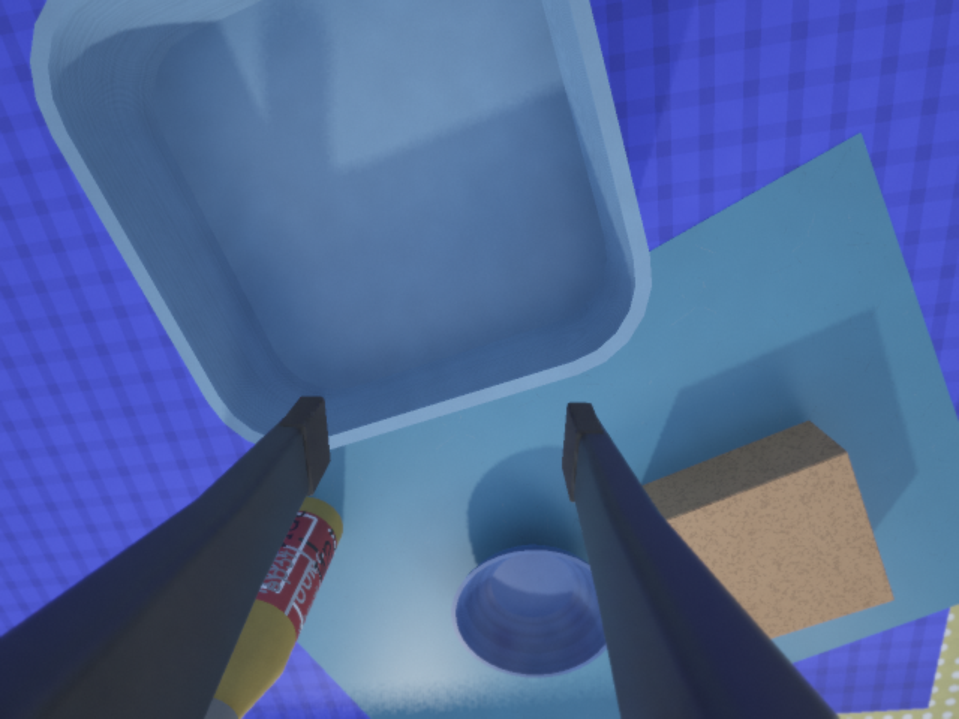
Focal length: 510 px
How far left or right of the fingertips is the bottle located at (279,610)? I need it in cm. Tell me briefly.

I'd say 9.7 centimeters left.

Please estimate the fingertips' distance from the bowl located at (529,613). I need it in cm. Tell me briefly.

The bowl located at (529,613) is 28.7 centimeters away.

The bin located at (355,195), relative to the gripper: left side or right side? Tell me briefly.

The bin located at (355,195)? left.

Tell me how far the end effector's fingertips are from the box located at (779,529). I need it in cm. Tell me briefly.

The fingertips are 25.3 centimeters from the box located at (779,529).

